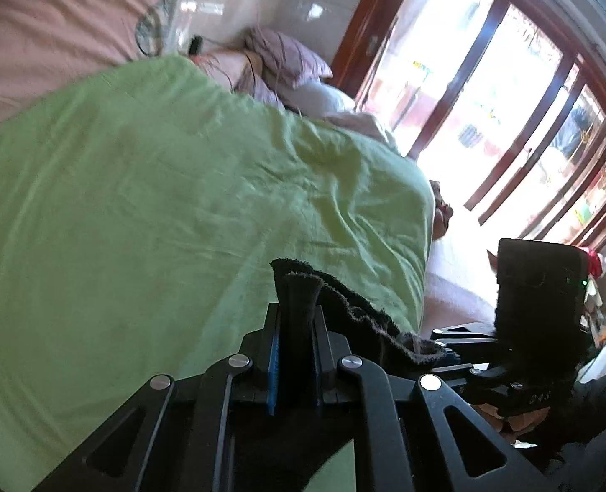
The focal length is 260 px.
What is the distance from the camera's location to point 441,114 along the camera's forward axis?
4.696 feet

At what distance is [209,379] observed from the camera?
63 millimetres

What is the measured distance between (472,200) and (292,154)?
6.259 feet

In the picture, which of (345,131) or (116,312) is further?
(345,131)

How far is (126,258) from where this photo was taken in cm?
20.1

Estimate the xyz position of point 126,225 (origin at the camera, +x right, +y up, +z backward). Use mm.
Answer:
(-180, 21, -219)

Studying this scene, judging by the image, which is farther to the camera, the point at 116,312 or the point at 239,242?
the point at 239,242

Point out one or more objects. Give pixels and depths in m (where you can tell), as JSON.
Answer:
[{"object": "green bedspread", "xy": [154, 215], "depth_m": 0.237}, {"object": "black pants", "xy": [300, 299], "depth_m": 0.110}, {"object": "pink sheet", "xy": [49, 48]}]

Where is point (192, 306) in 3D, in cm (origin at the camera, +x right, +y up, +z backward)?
(-9.4, -5.2, -20.0)

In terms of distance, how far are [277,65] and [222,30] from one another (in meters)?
0.34

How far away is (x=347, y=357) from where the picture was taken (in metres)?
0.07

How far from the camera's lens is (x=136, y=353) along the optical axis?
159mm

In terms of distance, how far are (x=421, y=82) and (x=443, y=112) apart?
0.26 m

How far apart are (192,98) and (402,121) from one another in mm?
1699

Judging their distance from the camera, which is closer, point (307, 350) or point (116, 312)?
point (307, 350)

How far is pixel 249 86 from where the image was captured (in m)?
0.94

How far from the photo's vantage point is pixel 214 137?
0.35 meters

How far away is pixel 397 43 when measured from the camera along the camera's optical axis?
4.026ft
